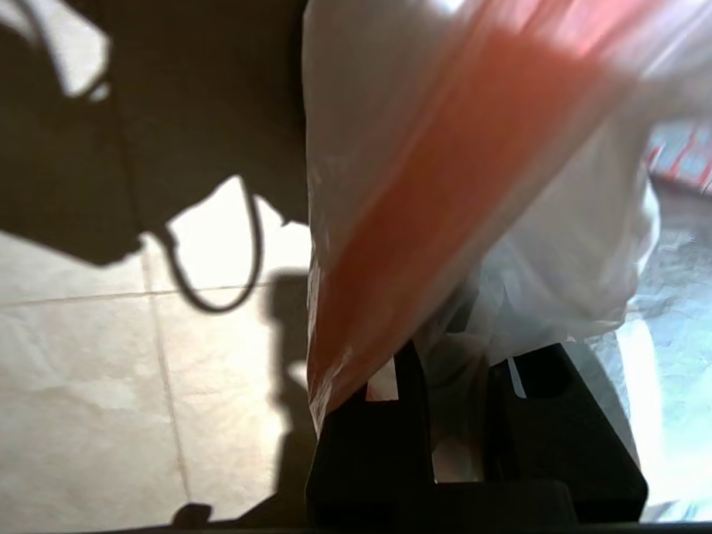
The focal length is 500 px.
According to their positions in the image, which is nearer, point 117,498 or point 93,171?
point 93,171

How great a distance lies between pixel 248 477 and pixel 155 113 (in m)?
0.344

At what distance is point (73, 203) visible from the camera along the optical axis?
0.352 m

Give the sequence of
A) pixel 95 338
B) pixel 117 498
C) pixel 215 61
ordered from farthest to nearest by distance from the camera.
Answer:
pixel 117 498
pixel 95 338
pixel 215 61

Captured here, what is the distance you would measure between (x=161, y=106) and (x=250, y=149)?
6.2 cm

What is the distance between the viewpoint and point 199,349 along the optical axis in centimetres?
41.9

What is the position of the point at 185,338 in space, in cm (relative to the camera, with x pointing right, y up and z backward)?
(-13.7, -5.8, -41.2)

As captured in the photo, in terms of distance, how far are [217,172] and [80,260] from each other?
117 mm

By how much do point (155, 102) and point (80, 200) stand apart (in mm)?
86

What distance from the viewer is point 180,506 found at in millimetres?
490

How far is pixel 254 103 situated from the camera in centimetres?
34.6

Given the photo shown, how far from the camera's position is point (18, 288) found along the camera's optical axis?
1.216ft

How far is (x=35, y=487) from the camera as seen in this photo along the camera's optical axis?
44.7 centimetres

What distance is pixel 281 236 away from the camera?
390 millimetres

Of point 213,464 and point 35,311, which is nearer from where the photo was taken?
point 35,311

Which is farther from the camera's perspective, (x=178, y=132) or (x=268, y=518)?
(x=268, y=518)

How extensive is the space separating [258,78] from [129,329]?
0.215m

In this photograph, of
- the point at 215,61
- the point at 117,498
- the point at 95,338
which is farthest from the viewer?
the point at 117,498

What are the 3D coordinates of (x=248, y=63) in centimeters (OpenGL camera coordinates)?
(-7.0, 13.4, -33.5)

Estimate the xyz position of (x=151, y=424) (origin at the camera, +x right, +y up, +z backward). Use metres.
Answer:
(-0.176, -0.136, -0.442)

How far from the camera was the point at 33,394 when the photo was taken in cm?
40.9

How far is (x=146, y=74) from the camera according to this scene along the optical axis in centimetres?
32.7

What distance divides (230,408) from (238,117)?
0.251 m
